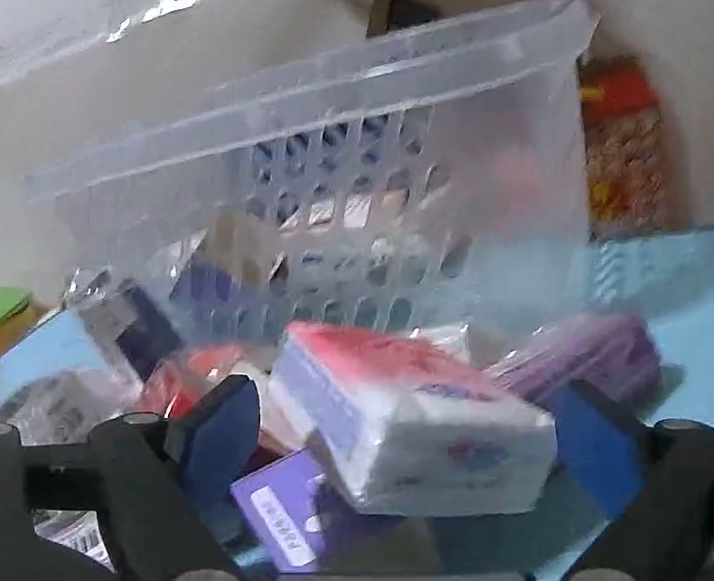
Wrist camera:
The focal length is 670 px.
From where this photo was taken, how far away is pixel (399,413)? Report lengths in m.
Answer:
Roughly 0.124 metres from the viewpoint.
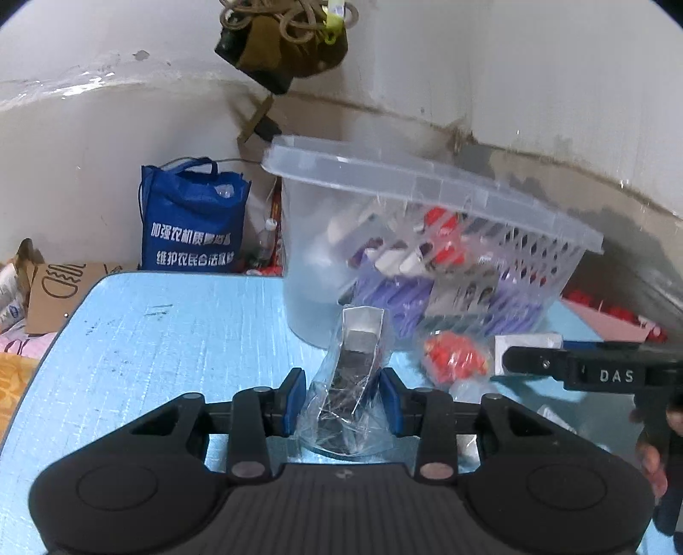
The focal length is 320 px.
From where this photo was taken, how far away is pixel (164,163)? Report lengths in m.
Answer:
Roughly 0.649 metres from the viewpoint.
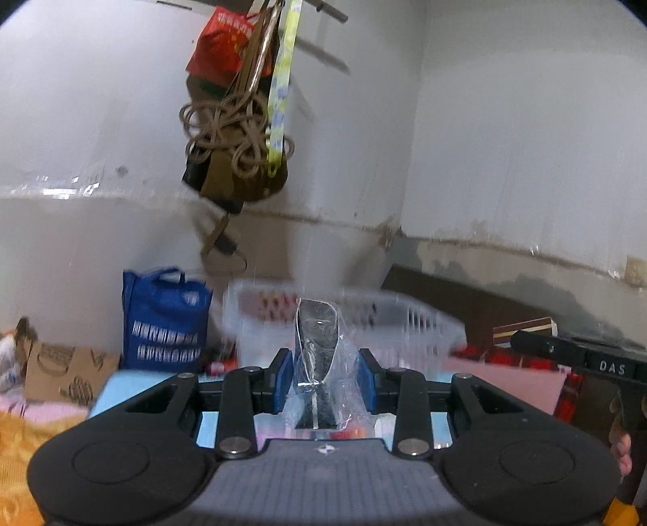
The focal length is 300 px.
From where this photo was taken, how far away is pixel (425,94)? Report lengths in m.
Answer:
Roughly 1.283 metres from the viewpoint.
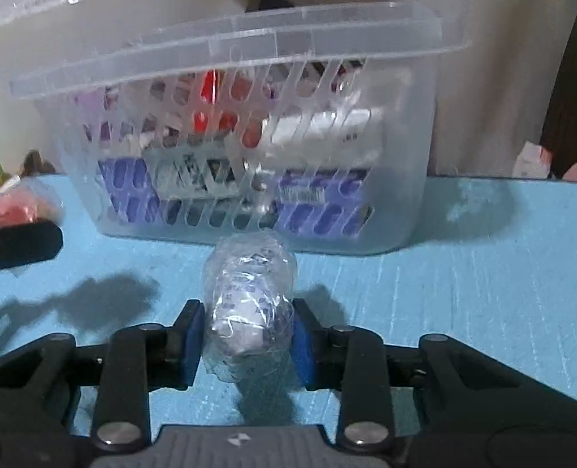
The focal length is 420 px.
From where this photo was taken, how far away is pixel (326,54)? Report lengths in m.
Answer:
Roughly 0.163 metres from the viewpoint.
